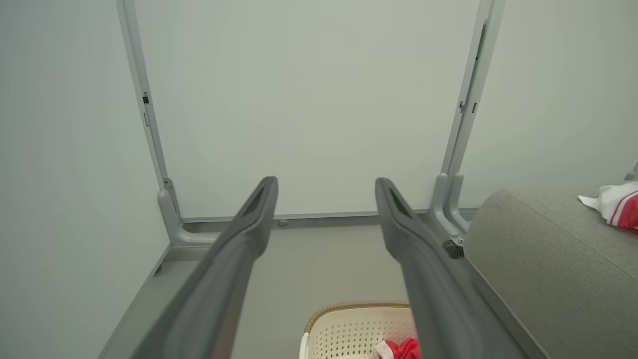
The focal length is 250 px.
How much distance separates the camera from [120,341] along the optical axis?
54.0cm

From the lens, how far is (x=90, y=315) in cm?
41.6

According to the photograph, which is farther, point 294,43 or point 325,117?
point 325,117

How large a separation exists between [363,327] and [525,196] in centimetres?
47.0

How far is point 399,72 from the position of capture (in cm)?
73.3

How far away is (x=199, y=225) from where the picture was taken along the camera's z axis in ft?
2.91

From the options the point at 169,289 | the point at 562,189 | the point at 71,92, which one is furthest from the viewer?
the point at 169,289

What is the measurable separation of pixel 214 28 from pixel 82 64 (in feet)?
1.06

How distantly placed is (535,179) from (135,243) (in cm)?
136.7

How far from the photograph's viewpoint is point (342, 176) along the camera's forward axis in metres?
0.85

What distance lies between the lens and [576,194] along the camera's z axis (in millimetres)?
511

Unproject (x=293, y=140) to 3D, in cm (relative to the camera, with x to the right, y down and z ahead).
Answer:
(-8.0, -10.2, 78.0)

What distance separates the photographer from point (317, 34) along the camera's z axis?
0.66 metres

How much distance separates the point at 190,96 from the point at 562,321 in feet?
3.19

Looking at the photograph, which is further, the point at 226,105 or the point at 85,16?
the point at 226,105

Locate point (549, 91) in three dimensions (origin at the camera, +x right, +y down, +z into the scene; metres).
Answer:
(0.794, -0.280, 0.808)

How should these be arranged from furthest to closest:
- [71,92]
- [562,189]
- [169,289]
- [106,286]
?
[169,289], [562,189], [106,286], [71,92]

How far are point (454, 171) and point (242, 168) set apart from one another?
29.86 inches

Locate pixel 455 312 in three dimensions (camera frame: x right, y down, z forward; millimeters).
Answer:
(32, 33, 56)

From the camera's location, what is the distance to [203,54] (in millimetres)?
647

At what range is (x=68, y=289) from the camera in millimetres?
372

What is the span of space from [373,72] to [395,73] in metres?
0.07

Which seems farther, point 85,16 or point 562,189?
point 562,189
